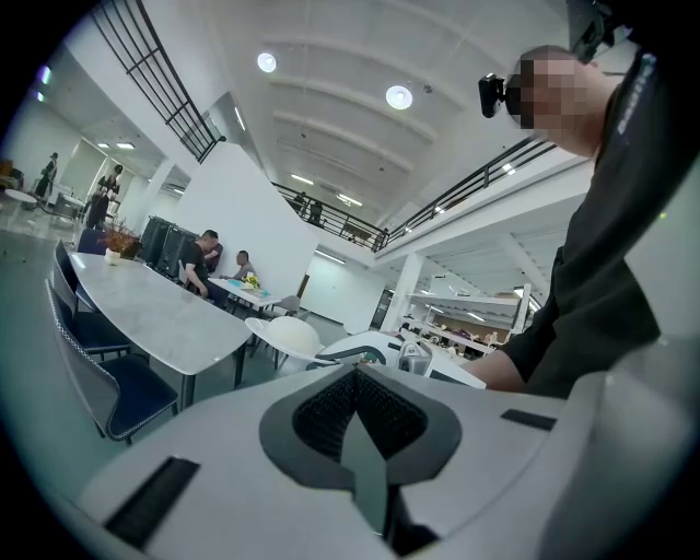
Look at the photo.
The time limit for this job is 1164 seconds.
Question: How far do you reckon the spot at pixel x=373, y=144 is from the spot at pixel x=290, y=333?
Answer: 6.11 metres

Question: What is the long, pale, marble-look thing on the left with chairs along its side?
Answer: A table

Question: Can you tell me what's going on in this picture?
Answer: A fisheye view from a gripper shows a bright, high-ceilinged indoor space with a person in dark clothes standing close by on the right, and tables, chairs and other people in the background.

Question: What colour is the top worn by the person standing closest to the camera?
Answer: The top is black.

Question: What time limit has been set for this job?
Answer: The time limit is 1164 seconds.

Question: How far do you reckon the spot at pixel x=349, y=144 is from the spot at pixel x=372, y=307?
Answer: 5.63 metres

Question: Would you say the spot at pixel x=290, y=333 sits under 0.3 metres away from the camera?
Answer: Yep

Question: How far is the spot at pixel x=211, y=198 to the spot at pixel x=470, y=231?
Answer: 5.09 metres

